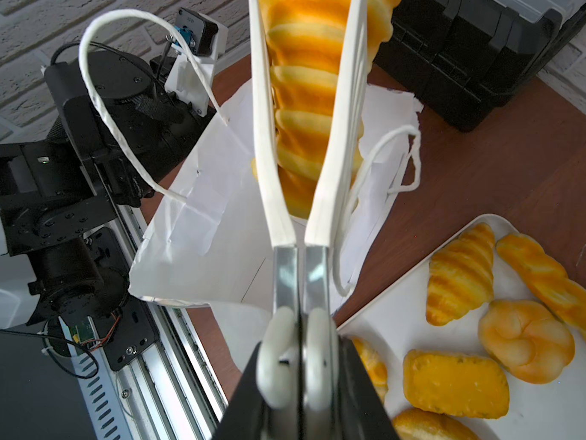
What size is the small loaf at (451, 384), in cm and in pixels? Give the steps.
True size ≈ 11.4 cm
Edges: (403, 380), (508, 389)
Apparent size = √((508 − 403)² + (389 − 380)²) = 105 px
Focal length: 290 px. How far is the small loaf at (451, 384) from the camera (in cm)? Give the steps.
Depth = focal length × true size / apparent size = 290 × 11.4 / 105 = 31.5 cm
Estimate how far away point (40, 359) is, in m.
0.402
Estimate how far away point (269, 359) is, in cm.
6.3
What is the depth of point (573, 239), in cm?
41.5
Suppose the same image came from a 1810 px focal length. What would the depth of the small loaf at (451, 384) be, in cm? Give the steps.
Depth = focal length × true size / apparent size = 1810 × 11.4 / 105 = 196.5 cm
